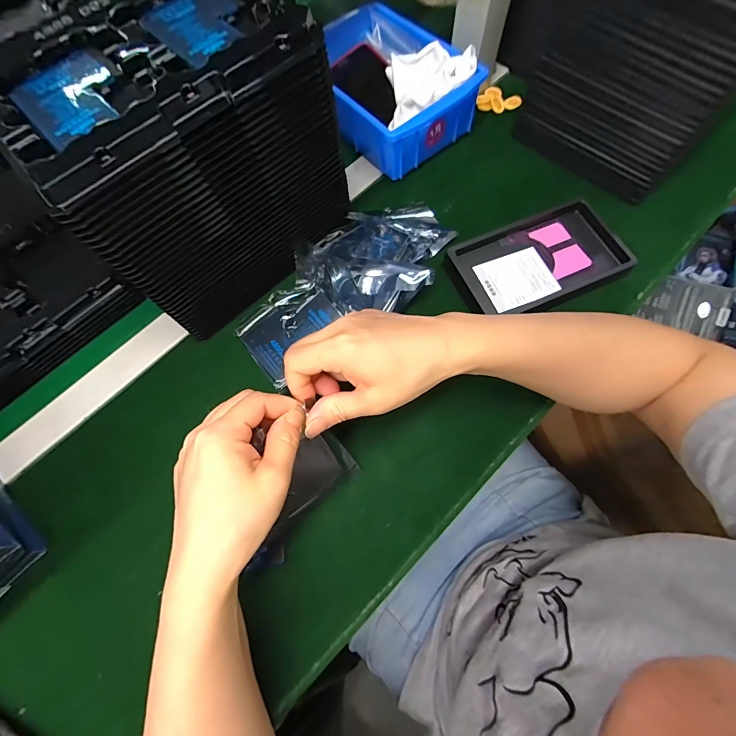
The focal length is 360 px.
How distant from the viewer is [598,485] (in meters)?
0.527

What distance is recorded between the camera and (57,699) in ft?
0.929

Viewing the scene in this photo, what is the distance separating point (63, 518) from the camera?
326 millimetres

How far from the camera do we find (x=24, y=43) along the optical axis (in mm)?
260

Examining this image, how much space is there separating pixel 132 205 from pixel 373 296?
193 mm

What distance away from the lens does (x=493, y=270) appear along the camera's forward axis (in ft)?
1.185

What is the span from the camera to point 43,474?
1.087 feet

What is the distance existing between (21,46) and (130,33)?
0.274ft

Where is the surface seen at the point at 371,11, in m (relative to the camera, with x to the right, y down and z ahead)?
(0.004, -0.437, 0.444)

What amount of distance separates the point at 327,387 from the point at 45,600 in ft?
0.999

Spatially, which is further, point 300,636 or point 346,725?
point 346,725

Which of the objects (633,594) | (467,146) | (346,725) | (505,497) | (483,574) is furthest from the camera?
(346,725)

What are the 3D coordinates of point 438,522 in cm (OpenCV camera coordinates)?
(5.7, 12.6, 29.6)

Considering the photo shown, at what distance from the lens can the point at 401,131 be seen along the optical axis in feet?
1.204

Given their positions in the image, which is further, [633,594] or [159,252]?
[159,252]

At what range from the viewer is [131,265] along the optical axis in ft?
0.873

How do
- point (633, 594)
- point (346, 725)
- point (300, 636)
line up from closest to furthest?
point (633, 594) < point (300, 636) < point (346, 725)

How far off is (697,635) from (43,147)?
0.458 metres

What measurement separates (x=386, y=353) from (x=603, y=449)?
16.96 inches

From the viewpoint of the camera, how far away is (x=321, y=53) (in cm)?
25.6

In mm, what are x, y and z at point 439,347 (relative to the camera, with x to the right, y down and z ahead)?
(48, -14, 242)

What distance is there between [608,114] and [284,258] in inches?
13.63

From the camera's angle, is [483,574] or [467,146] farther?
[467,146]
